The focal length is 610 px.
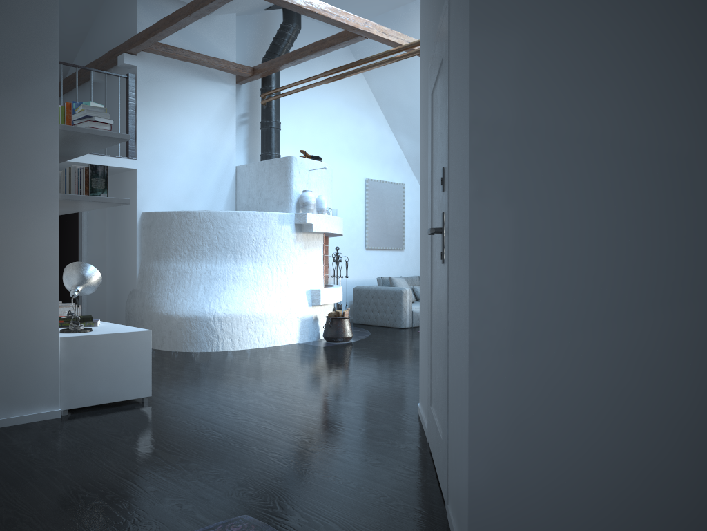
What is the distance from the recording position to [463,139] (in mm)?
1991

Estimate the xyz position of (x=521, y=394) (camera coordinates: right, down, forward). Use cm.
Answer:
(48, 37, 174)

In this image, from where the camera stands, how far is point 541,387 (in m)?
1.69

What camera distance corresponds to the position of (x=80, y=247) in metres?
7.87

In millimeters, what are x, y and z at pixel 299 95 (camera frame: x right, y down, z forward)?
(-832, -2612, 9397)

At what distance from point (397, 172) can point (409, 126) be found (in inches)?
33.5

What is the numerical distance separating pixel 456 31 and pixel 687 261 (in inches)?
47.6

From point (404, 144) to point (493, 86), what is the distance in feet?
30.4

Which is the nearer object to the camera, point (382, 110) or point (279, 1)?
point (279, 1)

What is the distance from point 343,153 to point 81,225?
419 cm

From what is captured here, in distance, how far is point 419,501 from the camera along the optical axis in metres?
2.53

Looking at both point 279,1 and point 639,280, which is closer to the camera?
point 639,280

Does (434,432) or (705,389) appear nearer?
(705,389)

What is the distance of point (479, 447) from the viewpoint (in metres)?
1.84

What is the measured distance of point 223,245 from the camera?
7.18 metres

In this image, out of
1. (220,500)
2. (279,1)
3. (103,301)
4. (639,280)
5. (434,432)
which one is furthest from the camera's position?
(103,301)

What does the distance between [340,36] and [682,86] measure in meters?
6.06

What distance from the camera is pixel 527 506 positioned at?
1724 millimetres

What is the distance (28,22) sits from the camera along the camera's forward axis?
376cm

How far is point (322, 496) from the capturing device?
8.51ft

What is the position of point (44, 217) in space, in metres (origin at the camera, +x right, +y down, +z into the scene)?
(-1.93, -0.30, 3.83)

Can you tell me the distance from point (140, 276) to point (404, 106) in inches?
209

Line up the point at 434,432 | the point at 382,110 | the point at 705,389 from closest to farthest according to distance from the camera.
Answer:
1. the point at 705,389
2. the point at 434,432
3. the point at 382,110
